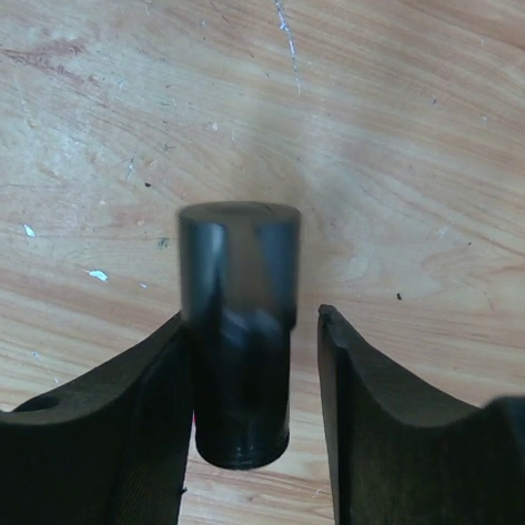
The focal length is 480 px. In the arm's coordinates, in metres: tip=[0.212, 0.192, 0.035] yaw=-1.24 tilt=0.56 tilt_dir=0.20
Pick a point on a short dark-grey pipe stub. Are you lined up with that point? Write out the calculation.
Short dark-grey pipe stub: at (239, 281)
Going straight down, the gripper lands at: (261, 318)
Gap right in the picture ≈ -0.006 m
Gap up in the picture ≈ 0.024 m
Picture right, in the arm's axes = (cos(yaw), sin(yaw)) = (cos(-1.24), sin(-1.24)) = (0.325, -0.946)
Picture up, in the arm's axes = (-sin(yaw), cos(yaw)) = (0.946, 0.325)
Move = gap right × picture right + gap up × picture up = -0.006 × (0.325, -0.946) + 0.024 × (0.946, 0.325) = (0.021, 0.013) m
Goal = tip + move = (0.212, 0.192) + (0.021, 0.013) = (0.233, 0.205) m
Distance to move = √(0.021² + 0.013²) = 0.025 m
Lined up (within 0.02 m)? 0.025 ≥ 0.02, so no
